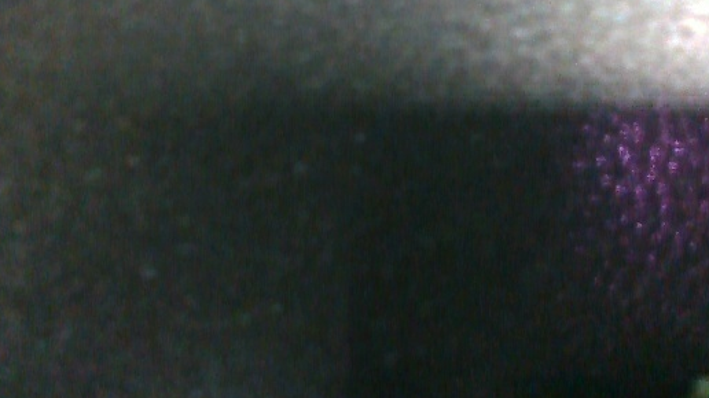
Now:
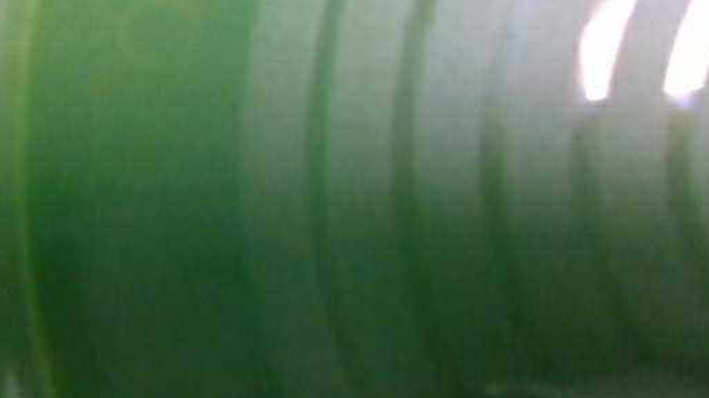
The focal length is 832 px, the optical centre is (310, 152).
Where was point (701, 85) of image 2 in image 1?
out of view
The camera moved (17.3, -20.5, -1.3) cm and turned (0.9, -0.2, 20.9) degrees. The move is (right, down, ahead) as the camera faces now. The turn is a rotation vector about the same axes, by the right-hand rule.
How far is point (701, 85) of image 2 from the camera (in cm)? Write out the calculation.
Same point in image 1: out of view, so can't triangulate
Estimated depth ≈ 6.7 cm
